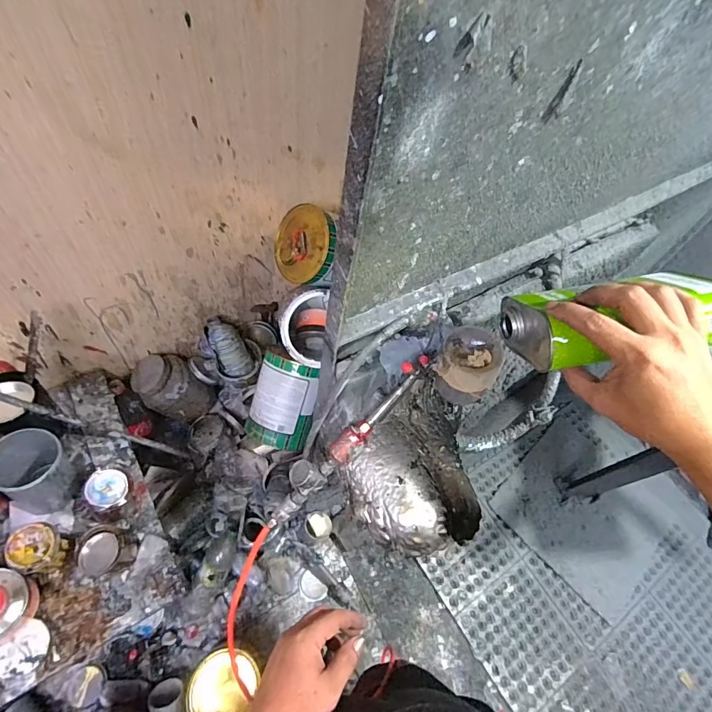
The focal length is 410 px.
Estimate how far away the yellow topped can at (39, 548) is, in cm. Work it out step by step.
Opposite edges: (4, 546), (68, 546)
Actual span ≈ 10.9 cm
Apparent span = 68 - 4 = 64 px
Depth = focal length * actual span / apparent span = 410 * 10.9 / 64 = 69.8 cm
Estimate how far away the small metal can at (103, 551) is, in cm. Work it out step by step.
Opposite edges: (75, 551), (138, 551)
Actual span ≈ 10.7 cm
Apparent span = 138 - 75 = 63 px
Depth = focal length * actual span / apparent span = 410 * 10.7 / 63 = 69.6 cm
